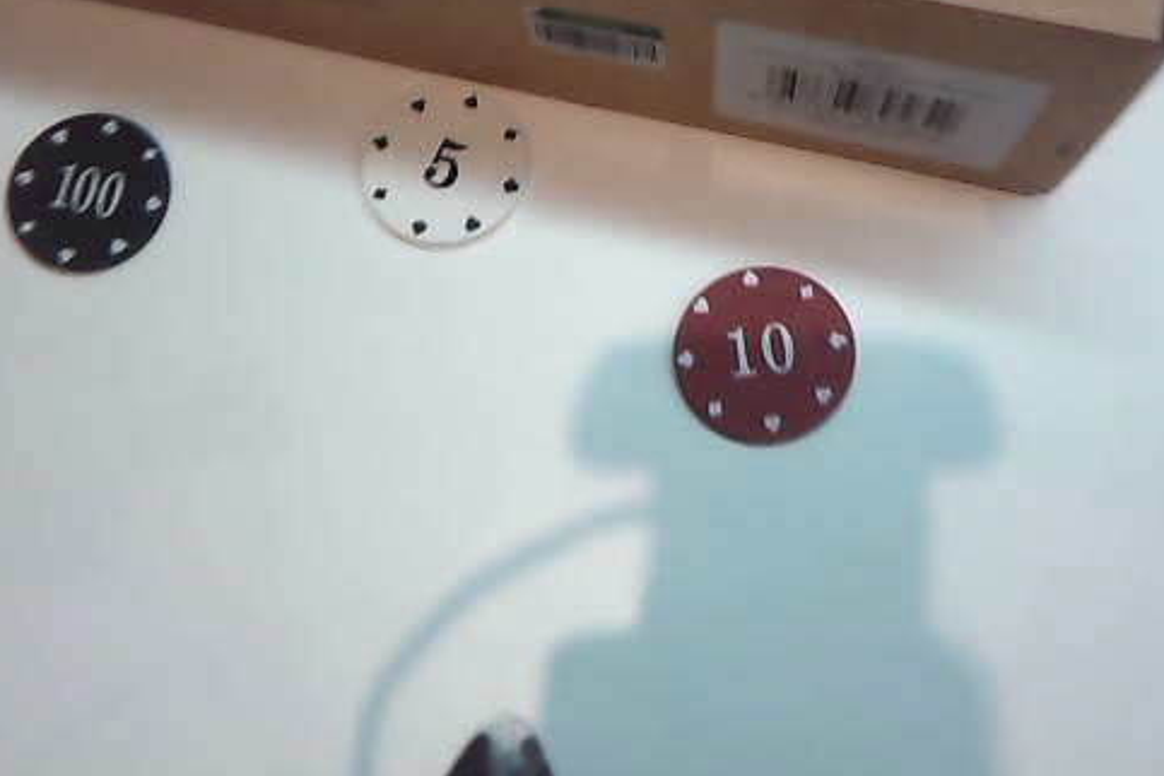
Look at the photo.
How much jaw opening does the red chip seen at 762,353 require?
4.0 cm.
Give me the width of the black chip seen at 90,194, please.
3.9 cm.
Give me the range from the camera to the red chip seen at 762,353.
23.6 cm.
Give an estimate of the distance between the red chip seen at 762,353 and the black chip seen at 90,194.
15.9 cm.
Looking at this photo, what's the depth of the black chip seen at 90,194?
25.5 cm.
